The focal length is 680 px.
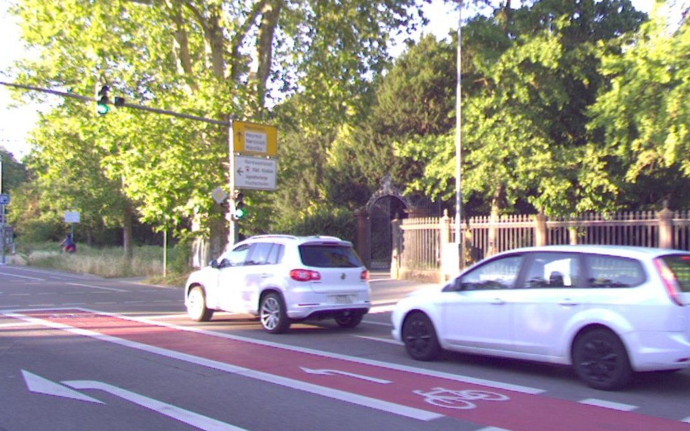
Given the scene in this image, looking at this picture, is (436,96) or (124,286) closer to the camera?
(124,286)

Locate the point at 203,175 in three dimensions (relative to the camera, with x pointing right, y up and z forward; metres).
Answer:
(-4.67, 1.32, 23.77)

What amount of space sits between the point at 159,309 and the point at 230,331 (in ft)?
17.2

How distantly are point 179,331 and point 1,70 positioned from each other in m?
23.5

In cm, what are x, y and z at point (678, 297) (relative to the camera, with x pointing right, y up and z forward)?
(322, -78, 615)

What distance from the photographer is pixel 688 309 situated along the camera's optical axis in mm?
6117

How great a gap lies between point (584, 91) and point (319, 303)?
23.4 meters

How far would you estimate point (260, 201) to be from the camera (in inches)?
990

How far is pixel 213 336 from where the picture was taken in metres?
11.6

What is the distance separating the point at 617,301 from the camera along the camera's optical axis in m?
6.52

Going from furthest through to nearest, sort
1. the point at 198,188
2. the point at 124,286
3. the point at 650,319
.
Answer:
the point at 124,286 → the point at 198,188 → the point at 650,319

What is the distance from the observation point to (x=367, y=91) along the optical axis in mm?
29049

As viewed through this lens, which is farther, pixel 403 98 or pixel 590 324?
pixel 403 98

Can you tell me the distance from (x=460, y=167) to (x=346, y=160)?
81.9ft

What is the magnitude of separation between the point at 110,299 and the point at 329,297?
36.7 ft

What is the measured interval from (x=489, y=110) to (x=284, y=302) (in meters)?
13.7

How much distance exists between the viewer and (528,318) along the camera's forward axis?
287 inches

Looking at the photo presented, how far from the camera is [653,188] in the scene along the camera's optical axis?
3652 cm

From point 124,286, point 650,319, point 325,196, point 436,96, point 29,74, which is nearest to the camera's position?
point 650,319

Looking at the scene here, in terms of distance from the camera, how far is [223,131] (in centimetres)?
2682

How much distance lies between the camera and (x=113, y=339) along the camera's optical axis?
11.2 meters

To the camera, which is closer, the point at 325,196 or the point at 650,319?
the point at 650,319

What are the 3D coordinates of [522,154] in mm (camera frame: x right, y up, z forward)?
(5647, 1889, 20989)
